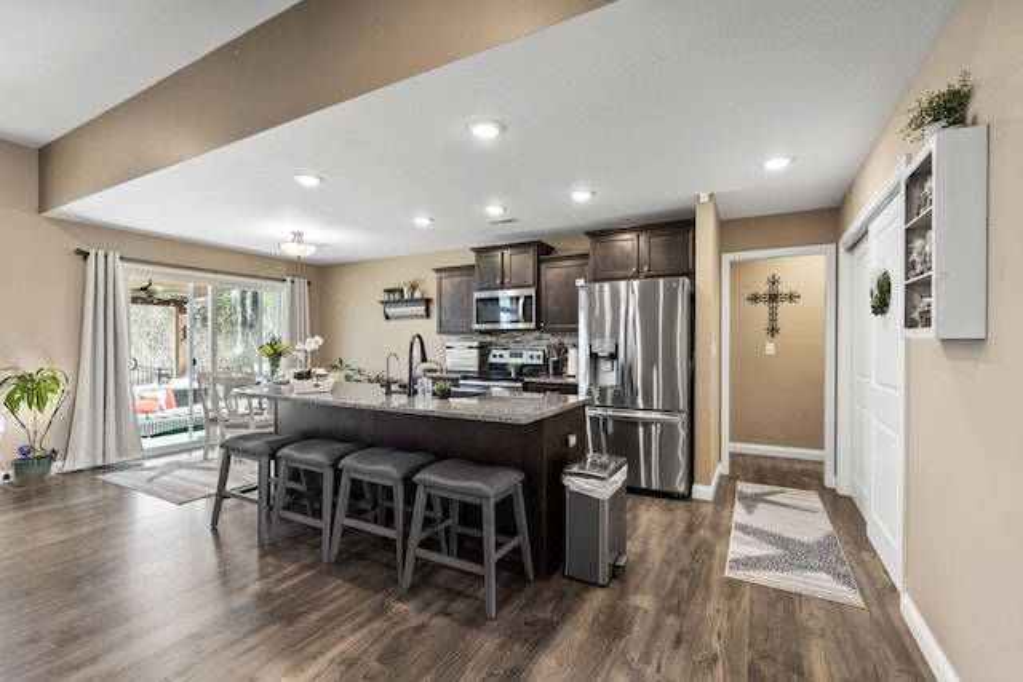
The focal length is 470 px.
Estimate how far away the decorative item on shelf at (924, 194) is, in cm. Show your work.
Edge pixels: (929, 173), (916, 216)
Actual size: about 17.1 cm
Size in pixels = sqrt((929 - 916)^2 + (216 - 173)^2) = 45 px
Depth = focal length * actual size / size in pixels = 470 * 17.1 / 45 = 178.6 cm
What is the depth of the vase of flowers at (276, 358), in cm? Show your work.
Edge pixels: (263, 343), (277, 379)
Actual size: about 31.0 cm
Size in pixels = sqrt((277 - 263)^2 + (379 - 343)^2) = 39 px
Depth = focal length * actual size / size in pixels = 470 * 31.0 / 39 = 373.6 cm
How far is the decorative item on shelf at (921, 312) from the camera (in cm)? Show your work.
Edge pixels: (920, 295), (920, 328)
Actual size: about 12.9 cm
Size in pixels = 328 - 295 = 33 px
Depth = focal length * actual size / size in pixels = 470 * 12.9 / 33 = 183.7 cm
